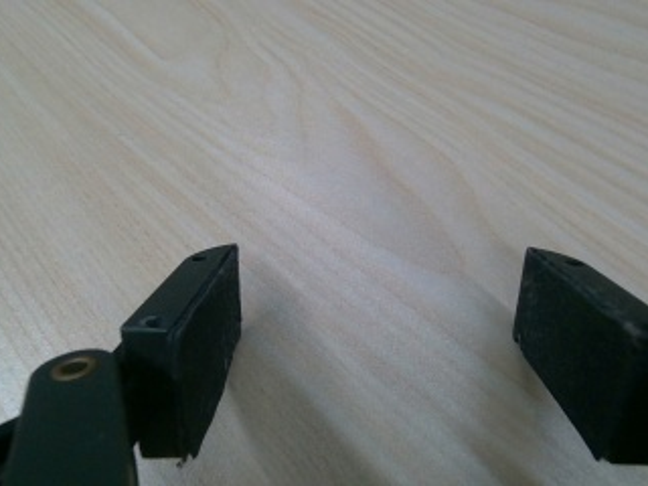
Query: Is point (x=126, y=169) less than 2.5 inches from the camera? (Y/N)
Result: N
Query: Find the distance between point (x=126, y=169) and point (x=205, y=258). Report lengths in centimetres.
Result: Close to 6.6 centimetres.
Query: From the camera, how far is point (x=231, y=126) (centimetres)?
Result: Point (x=231, y=126) sits about 14.1 centimetres away.
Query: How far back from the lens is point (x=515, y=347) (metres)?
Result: Looks like 0.103 metres.
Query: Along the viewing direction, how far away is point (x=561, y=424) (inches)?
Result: 3.7 inches.
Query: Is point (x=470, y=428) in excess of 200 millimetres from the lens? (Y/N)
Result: N
